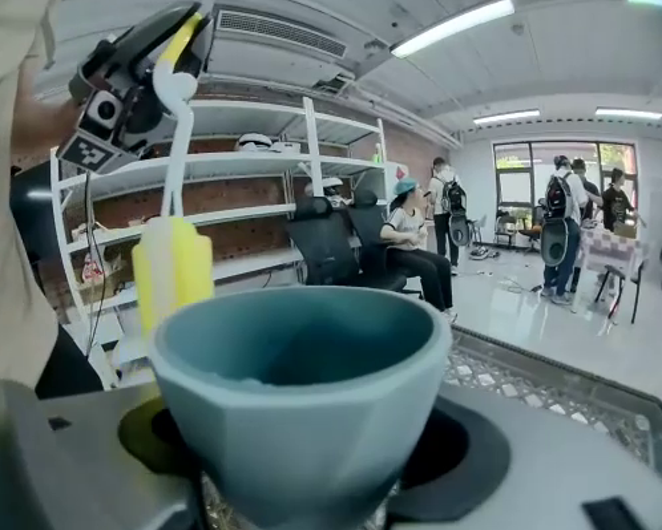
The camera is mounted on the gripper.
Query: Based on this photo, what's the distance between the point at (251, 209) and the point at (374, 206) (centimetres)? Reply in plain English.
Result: distance from the point at (251, 209) to the point at (374, 206) is roughly 122 centimeters
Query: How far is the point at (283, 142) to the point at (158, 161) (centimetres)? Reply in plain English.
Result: As the crow flies, the point at (283, 142) to the point at (158, 161) is 101 centimeters.
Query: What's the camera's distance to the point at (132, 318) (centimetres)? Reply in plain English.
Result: From where the picture was taken, the point at (132, 318) is about 134 centimeters away.
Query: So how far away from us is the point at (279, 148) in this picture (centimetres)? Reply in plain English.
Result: The camera sees the point at (279, 148) at a depth of 150 centimeters.
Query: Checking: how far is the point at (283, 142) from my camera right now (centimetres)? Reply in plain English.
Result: The estimated depth of the point at (283, 142) from the camera is 158 centimeters.
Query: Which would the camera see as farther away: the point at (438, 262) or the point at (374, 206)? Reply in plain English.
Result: Between the point at (374, 206) and the point at (438, 262), the one that lies farther from the camera is the point at (374, 206).
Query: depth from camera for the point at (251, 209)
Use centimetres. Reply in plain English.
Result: Looking through the camera, the point at (251, 209) is about 140 centimeters away.
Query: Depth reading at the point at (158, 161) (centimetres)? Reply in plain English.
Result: The z-distance from the camera to the point at (158, 161) is 94 centimeters.
